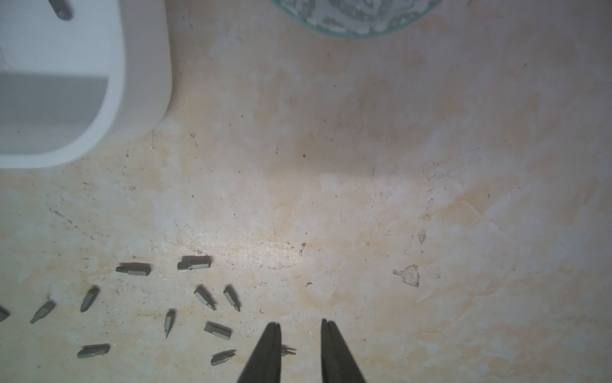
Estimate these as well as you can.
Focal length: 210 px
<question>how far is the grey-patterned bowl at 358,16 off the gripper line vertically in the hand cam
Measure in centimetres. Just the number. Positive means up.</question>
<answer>+12</answer>
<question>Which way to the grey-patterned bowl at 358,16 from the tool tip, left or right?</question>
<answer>right</answer>
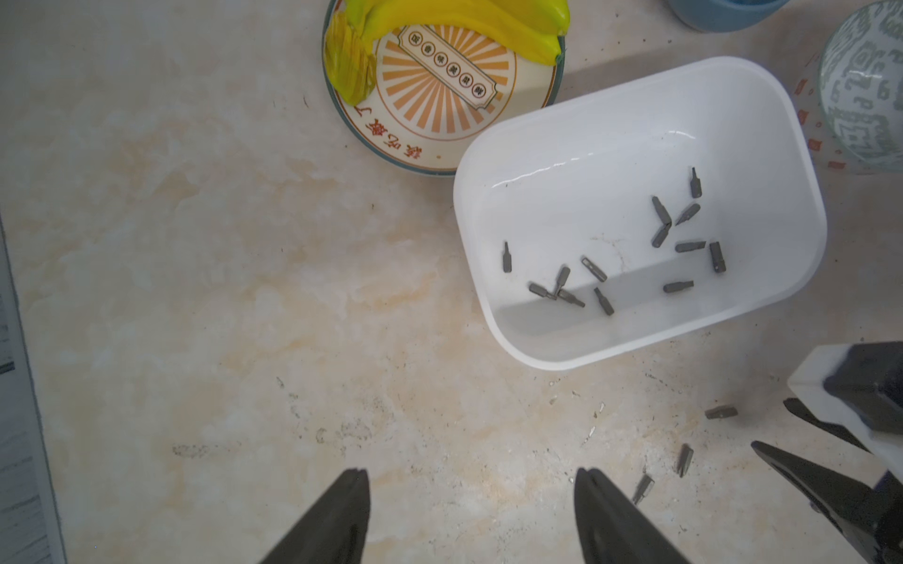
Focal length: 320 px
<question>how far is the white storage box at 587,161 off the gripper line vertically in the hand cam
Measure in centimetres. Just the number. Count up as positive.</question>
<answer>+6</answer>
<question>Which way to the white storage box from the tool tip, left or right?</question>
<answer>right</answer>
